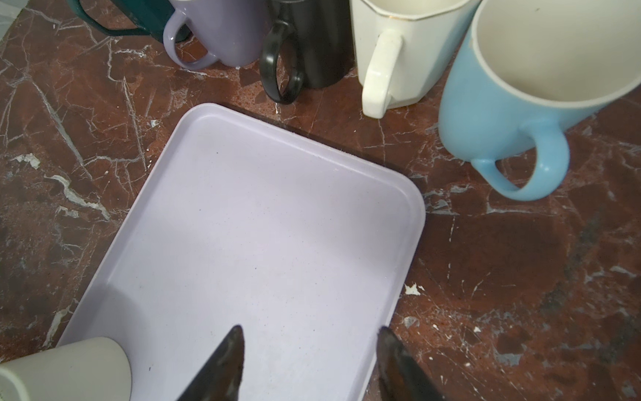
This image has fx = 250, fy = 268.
The spot at pixel 36,206 is at a depth of 291 mm.
Looking at the spot at pixel 103,84 and the spot at pixel 311,263, what sits nearer the lens is the spot at pixel 311,263.
From the viewpoint of this photo, the spot at pixel 583,290 is 198 mm away.
Straight-line distance, the spot at pixel 311,263 to the spot at pixel 315,55: 176 mm.
As far as I can tell, the spot at pixel 80,30 is 352 mm from the camera.
Looking through the camera, the spot at pixel 171,37 is about 224 mm away.
The spot at pixel 315,55 sits 224 mm from the camera.
